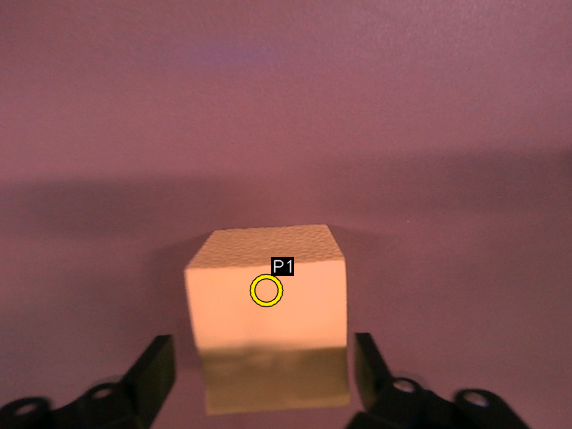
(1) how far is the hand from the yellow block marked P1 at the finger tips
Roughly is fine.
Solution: 5 centimeters.
